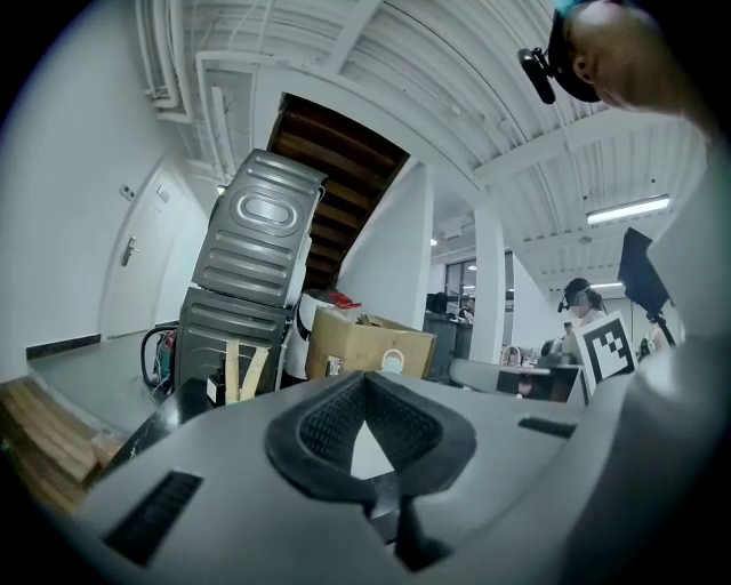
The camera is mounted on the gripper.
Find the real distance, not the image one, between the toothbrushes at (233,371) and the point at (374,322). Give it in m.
Approximately 0.987 meters.
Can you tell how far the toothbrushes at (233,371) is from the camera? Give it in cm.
That's 30.9 centimeters.
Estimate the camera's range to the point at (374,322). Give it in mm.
Roughly 1228 millimeters from the viewpoint.
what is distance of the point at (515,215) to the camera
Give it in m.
About 1.907 meters from the camera.
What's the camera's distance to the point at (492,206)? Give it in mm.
1568 millimeters from the camera.
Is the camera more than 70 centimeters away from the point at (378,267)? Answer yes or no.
yes
